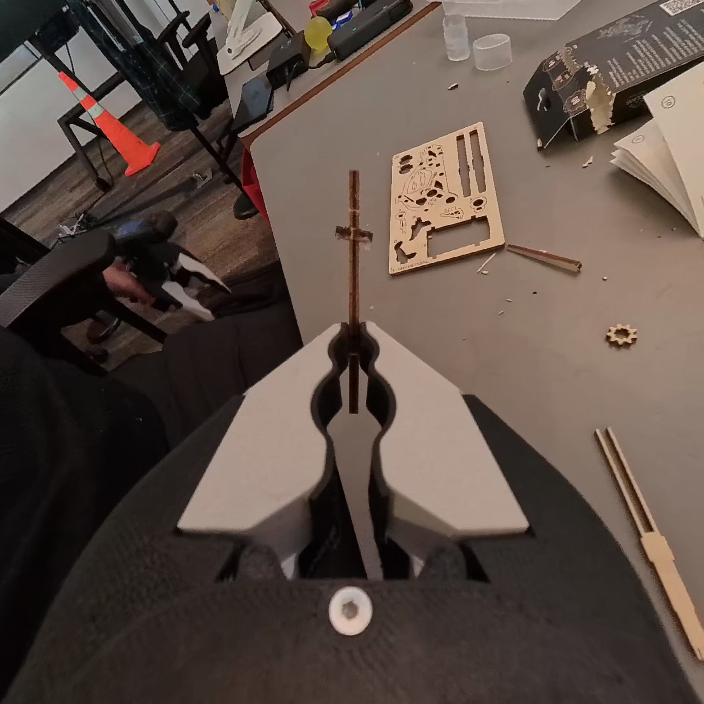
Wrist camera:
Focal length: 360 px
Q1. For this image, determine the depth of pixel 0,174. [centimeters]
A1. 400.3 cm

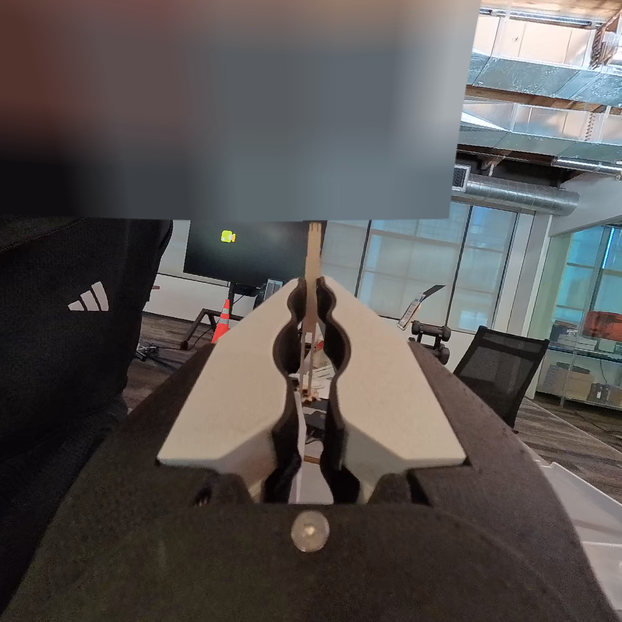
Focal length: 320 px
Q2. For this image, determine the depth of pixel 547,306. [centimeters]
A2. 462.3 cm

